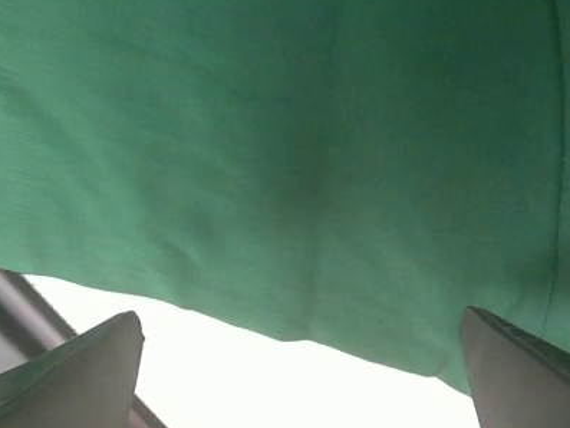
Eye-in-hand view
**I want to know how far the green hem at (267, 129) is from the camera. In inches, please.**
5.6 in.

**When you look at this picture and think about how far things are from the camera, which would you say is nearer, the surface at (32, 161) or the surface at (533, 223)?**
The surface at (533, 223).

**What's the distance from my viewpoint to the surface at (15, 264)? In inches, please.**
7.7 in.

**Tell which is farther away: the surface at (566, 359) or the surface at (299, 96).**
The surface at (299, 96).

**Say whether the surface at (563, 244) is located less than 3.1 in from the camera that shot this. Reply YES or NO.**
NO.

